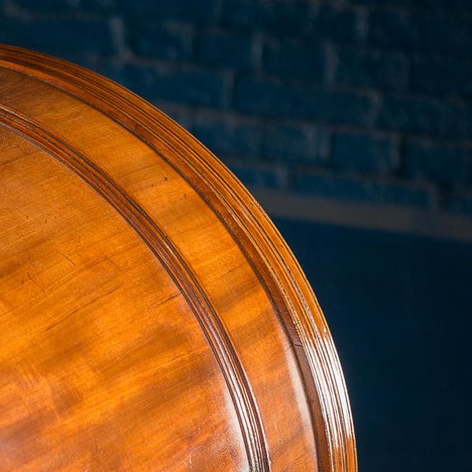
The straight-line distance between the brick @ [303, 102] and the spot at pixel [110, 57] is 0.3 meters.
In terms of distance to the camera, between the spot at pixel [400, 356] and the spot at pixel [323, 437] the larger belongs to the spot at pixel [400, 356].
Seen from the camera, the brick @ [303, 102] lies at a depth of 3.4 meters.
